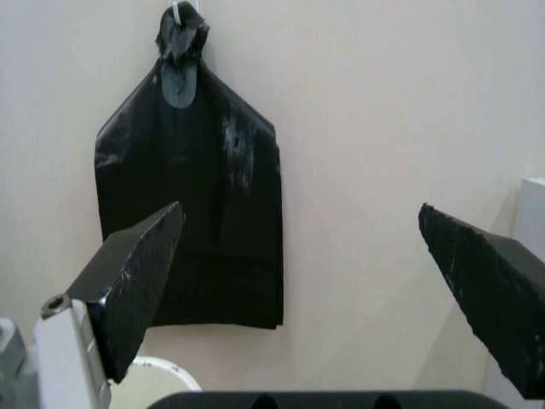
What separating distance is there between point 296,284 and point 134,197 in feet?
1.004

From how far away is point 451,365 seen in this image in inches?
20.28

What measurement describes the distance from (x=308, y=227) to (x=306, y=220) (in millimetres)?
11

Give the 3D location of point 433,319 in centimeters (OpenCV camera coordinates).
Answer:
(29.5, 15.6, 49.8)

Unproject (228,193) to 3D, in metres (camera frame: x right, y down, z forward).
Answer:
(-0.070, -0.014, 0.463)

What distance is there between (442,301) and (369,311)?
0.128 meters

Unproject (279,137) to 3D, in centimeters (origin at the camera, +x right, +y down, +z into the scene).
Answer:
(1.5, -8.3, 45.6)

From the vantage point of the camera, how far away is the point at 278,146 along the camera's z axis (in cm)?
45.8

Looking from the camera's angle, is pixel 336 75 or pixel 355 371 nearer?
pixel 336 75

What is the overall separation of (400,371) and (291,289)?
245 mm

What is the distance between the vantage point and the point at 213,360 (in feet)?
1.846

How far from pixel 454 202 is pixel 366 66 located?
0.221 m

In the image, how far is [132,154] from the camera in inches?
17.94

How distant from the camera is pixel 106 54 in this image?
448 mm

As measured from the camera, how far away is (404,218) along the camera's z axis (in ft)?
1.521

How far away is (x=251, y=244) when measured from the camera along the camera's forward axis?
47.7cm

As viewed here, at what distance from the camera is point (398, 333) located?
50.9 cm

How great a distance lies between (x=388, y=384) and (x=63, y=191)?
678 millimetres

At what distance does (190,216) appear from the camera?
1.549ft

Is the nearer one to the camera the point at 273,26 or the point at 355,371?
the point at 273,26
